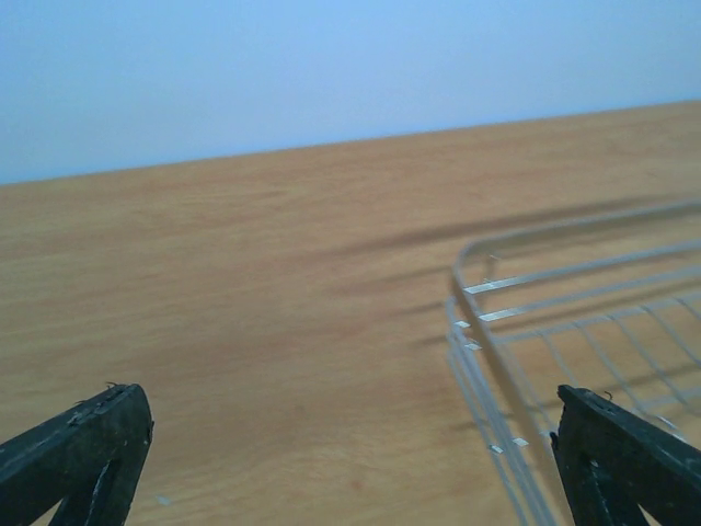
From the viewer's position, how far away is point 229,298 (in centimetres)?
32.8

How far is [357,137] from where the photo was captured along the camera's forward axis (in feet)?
1.55

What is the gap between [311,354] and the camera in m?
0.30

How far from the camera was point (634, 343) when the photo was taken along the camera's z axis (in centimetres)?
31.5

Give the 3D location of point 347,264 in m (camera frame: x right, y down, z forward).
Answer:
(0.001, 0.004, 0.355)

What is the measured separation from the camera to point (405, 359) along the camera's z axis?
301 millimetres

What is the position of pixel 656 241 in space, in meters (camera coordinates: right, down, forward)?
(0.282, -0.017, 0.386)

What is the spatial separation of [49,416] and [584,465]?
301mm

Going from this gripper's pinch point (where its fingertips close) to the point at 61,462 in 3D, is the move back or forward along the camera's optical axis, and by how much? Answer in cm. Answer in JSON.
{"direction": "back", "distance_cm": 2.8}

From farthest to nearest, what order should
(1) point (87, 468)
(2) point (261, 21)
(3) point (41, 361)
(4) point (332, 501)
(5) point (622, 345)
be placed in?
(2) point (261, 21), (5) point (622, 345), (3) point (41, 361), (4) point (332, 501), (1) point (87, 468)

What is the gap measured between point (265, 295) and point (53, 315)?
0.15 meters

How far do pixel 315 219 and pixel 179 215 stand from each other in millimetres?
122

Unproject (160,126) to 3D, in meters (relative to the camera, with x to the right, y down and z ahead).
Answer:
(-0.177, -0.126, 0.404)

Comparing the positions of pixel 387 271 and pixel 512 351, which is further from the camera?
pixel 387 271

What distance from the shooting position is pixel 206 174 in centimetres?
41.9

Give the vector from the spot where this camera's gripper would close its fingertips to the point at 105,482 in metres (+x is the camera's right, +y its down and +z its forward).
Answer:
(-0.047, 0.009, -0.014)

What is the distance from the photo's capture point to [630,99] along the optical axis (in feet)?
1.74

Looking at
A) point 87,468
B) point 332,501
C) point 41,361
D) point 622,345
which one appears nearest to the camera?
point 87,468

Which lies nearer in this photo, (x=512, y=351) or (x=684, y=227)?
(x=512, y=351)

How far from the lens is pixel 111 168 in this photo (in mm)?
423

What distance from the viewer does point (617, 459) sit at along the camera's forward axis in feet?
0.24

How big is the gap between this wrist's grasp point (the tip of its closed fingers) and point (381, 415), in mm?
193

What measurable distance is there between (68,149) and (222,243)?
18.3 cm

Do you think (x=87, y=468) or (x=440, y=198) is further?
(x=440, y=198)

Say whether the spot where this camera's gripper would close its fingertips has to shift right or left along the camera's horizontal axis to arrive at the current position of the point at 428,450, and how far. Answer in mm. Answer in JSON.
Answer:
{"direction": "right", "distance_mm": 50}

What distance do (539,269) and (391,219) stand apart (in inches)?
5.23

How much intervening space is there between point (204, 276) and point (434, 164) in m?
0.26
